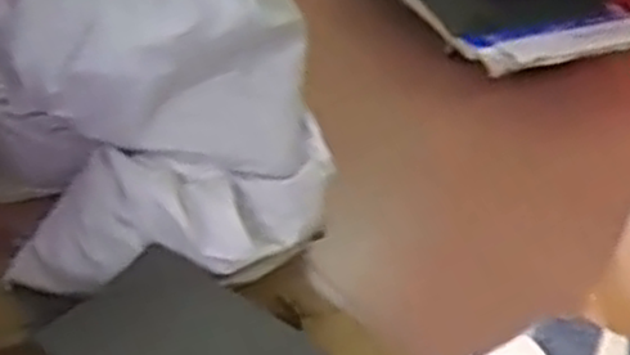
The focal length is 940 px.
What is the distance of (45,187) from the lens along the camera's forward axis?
68.30 inches

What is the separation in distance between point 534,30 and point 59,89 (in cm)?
115.5

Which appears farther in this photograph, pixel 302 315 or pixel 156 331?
pixel 302 315

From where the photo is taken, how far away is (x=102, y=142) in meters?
1.503

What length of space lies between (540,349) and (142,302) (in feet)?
2.928

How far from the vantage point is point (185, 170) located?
147.9cm

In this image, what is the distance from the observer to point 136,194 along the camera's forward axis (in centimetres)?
146.5

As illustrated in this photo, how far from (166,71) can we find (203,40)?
0.246ft

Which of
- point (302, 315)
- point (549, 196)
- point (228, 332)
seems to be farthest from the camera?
point (549, 196)

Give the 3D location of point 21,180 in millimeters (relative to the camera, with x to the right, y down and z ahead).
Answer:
(-546, 6, 1737)

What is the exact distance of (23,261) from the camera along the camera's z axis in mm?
1544

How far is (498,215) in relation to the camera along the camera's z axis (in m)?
2.423

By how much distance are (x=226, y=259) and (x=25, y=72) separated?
1.470ft

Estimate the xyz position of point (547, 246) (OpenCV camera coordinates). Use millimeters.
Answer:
(583, 173, 2394)

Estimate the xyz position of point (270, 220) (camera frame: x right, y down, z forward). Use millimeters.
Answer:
(-73, 70, 1547)

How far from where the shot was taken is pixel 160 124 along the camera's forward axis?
1.466 m

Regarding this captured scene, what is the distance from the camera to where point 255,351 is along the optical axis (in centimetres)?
141.7

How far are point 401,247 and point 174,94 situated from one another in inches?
44.90

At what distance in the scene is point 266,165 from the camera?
5.032 feet

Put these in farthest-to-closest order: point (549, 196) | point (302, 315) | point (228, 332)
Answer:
point (549, 196) > point (302, 315) > point (228, 332)

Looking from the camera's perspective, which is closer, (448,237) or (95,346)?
(95,346)

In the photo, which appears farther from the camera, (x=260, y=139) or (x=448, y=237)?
(x=448, y=237)

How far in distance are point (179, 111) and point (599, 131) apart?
1.261m
